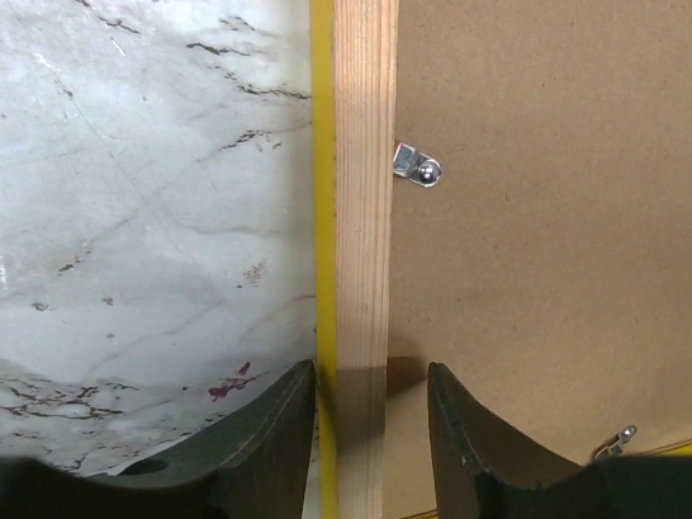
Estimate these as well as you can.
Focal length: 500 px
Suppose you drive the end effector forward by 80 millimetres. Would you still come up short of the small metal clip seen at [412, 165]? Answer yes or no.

no

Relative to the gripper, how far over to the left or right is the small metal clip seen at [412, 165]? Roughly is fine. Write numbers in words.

right: twelve millimetres

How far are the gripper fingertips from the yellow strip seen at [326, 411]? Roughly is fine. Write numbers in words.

seventeen millimetres

